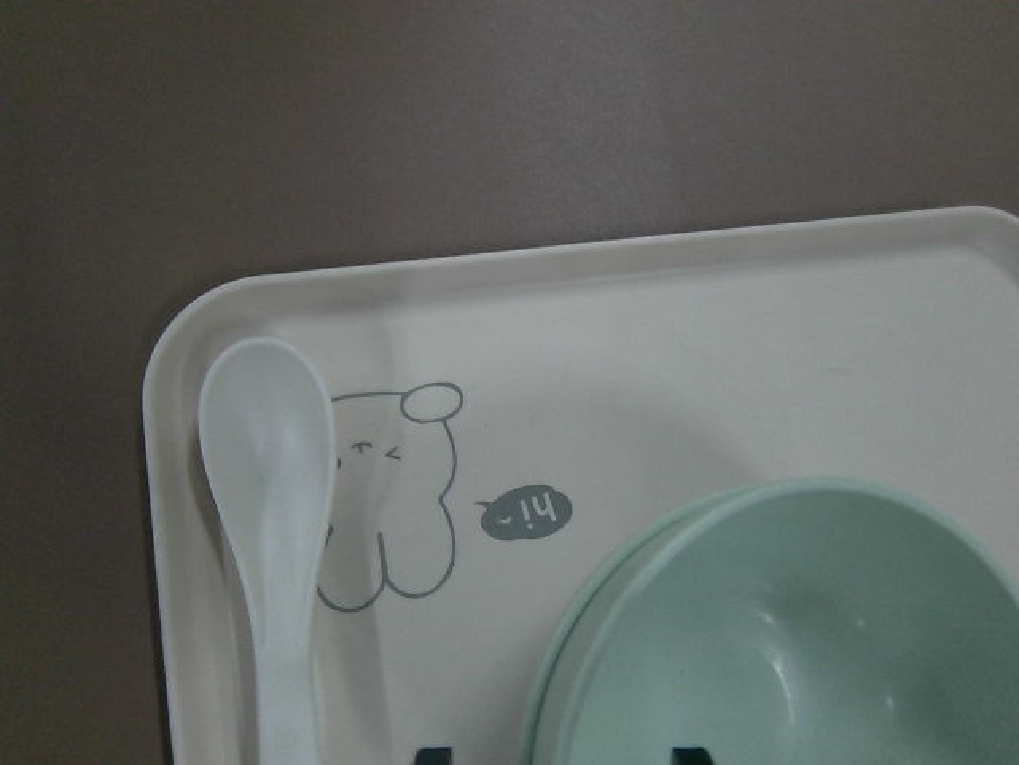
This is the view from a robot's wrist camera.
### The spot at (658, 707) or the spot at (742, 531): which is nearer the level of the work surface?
the spot at (658, 707)

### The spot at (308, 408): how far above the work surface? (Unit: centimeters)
1.6 centimeters

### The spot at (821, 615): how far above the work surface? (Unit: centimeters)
3.5 centimeters

